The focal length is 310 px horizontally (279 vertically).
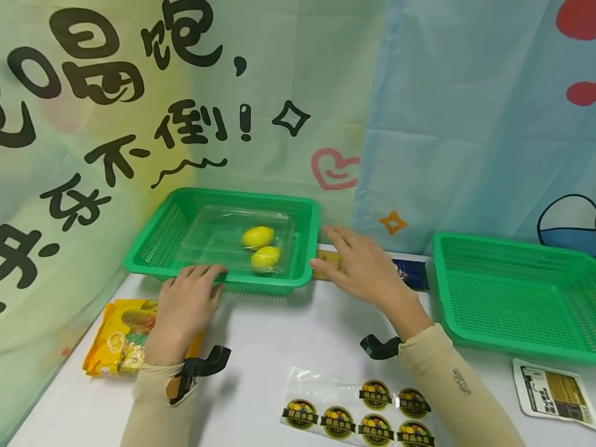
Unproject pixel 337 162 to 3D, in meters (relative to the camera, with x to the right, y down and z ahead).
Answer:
(0.081, -0.138, 0.625)

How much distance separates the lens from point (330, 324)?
58.2cm

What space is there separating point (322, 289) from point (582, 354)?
49.1 cm

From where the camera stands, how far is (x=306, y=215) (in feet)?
2.313

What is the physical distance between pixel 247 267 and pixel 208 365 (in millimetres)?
294

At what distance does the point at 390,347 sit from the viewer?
0.436m

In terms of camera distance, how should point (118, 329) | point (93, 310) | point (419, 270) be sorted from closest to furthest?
point (118, 329) < point (93, 310) < point (419, 270)

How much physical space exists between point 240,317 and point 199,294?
0.539 ft

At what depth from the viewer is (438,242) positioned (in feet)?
2.053

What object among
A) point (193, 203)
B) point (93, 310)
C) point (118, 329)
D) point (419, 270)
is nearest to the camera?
point (118, 329)

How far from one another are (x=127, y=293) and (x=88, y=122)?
1.182ft

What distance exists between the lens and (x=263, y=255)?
636mm

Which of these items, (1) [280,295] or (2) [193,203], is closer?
(1) [280,295]

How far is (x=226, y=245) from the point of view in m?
0.705

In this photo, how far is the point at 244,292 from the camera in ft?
2.125

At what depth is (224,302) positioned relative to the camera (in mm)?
638

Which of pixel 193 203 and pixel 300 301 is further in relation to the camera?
pixel 193 203

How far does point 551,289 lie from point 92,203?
918mm

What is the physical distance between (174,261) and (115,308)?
151 millimetres

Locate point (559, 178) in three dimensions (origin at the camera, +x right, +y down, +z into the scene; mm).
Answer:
(477, -92, 534)

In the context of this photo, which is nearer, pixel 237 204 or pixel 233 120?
pixel 233 120

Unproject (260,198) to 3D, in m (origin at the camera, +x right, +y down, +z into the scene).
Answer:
(-0.087, -0.065, 0.727)

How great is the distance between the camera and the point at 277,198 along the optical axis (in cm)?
72.7
